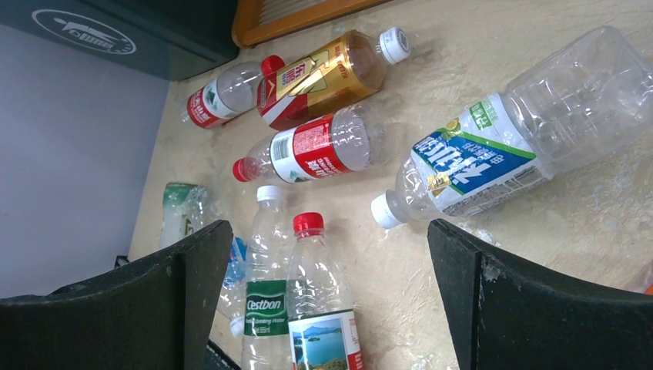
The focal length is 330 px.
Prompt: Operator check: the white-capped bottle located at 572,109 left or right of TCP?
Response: right

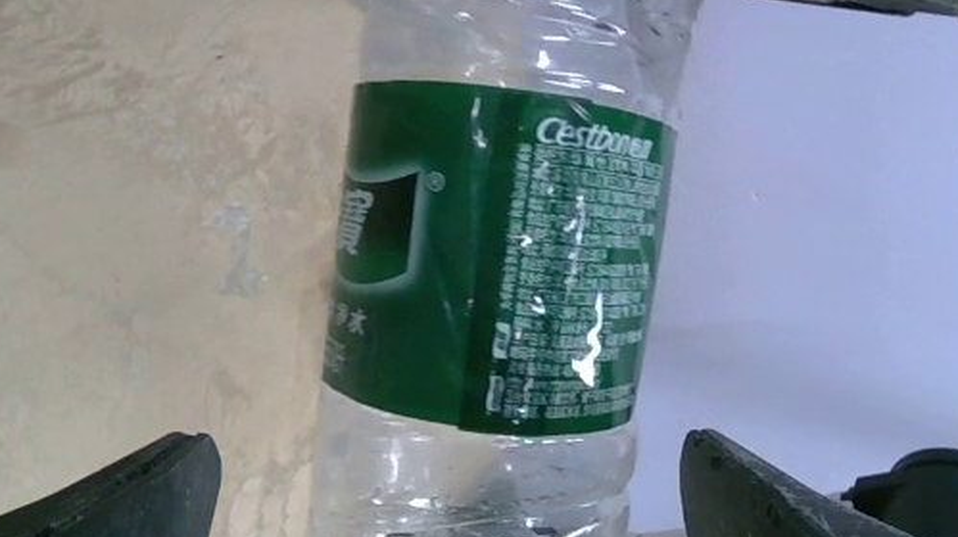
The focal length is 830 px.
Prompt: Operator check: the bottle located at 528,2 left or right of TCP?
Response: right

